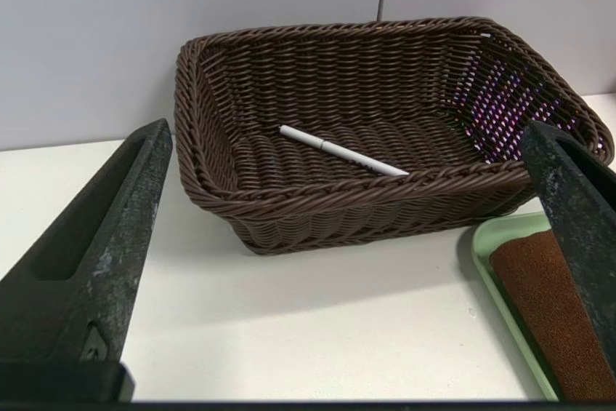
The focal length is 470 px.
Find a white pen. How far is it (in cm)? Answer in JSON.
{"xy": [290, 132], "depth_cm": 44.3}
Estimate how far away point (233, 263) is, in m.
0.358
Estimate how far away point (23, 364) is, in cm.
5.7
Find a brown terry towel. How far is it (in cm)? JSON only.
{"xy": [529, 262], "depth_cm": 30.7}
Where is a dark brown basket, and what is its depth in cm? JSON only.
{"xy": [422, 92], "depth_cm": 47.4}
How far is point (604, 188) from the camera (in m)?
0.093
